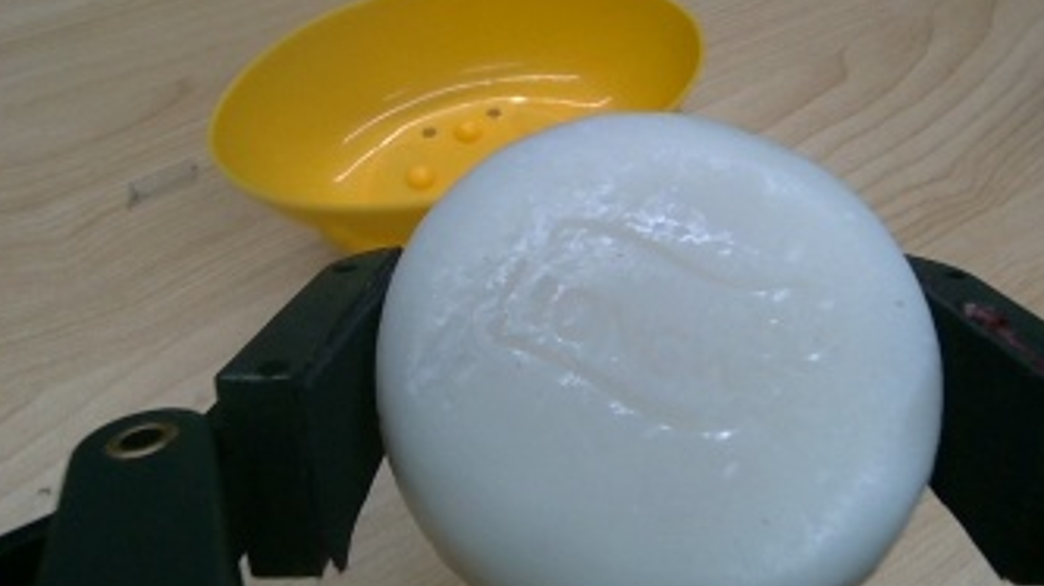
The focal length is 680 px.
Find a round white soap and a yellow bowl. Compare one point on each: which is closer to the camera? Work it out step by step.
Round white soap: at (659, 355), depth ≈ 7.0 cm
Yellow bowl: at (481, 57), depth ≈ 20.2 cm
Depths: 7.0 < 20.2
Closer: round white soap
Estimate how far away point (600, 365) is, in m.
0.070
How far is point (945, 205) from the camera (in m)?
0.233
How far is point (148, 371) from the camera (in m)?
0.180
